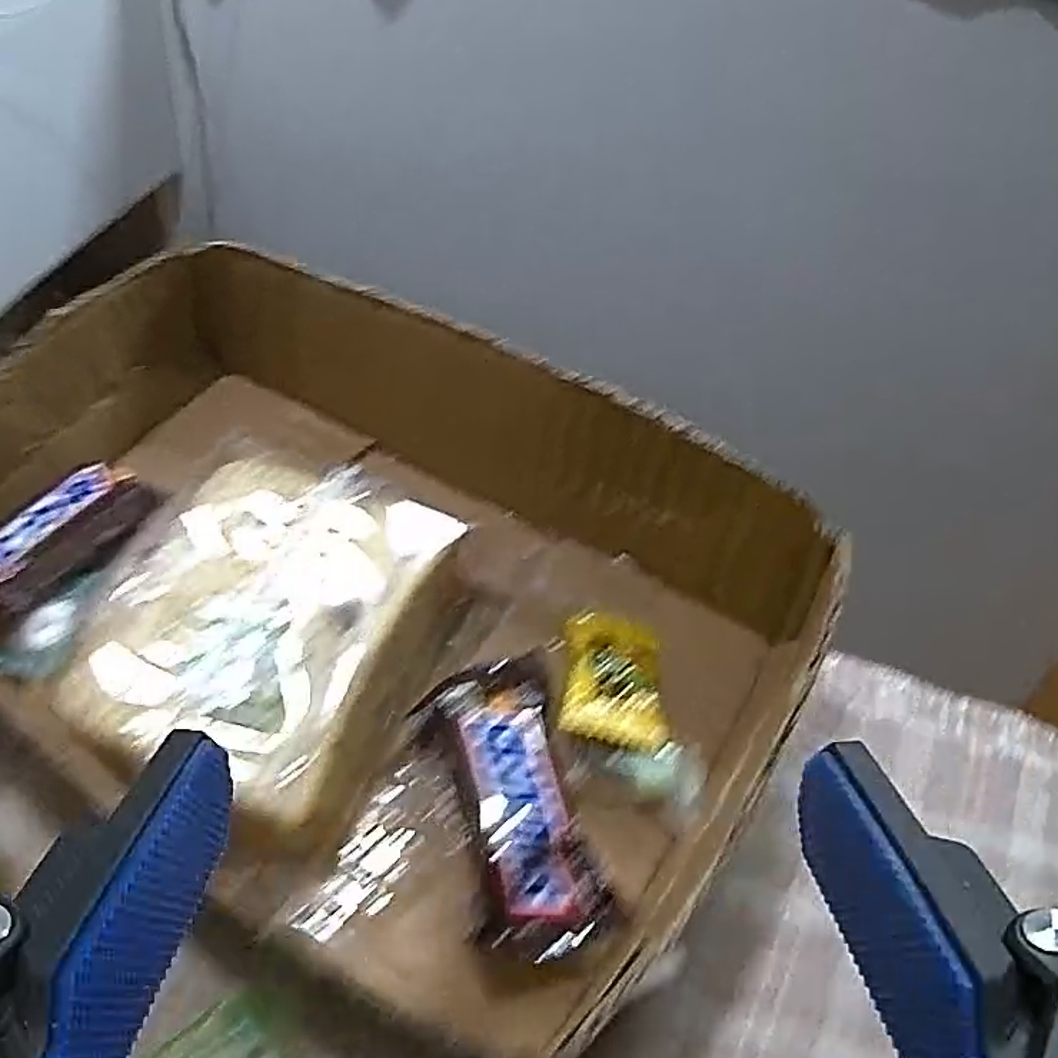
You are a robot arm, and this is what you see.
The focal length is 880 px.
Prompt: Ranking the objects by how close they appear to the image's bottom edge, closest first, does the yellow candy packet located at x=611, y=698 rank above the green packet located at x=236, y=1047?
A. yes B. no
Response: B

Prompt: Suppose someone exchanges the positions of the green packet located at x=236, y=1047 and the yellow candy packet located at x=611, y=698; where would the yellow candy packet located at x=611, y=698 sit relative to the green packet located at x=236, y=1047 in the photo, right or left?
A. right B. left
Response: B

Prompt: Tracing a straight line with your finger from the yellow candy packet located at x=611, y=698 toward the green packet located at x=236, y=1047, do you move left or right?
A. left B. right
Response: A

